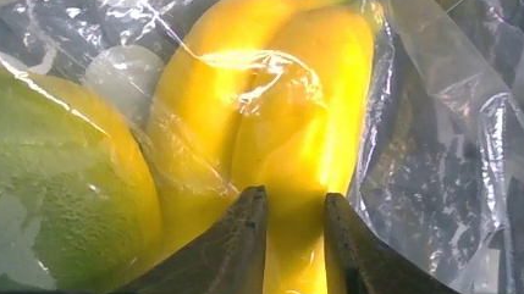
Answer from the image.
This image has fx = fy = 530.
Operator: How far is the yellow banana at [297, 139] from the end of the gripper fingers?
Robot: 0.019 m.
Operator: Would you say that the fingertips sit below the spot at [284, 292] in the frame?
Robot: No.
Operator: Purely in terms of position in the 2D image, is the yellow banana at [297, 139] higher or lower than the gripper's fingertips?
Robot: Higher.
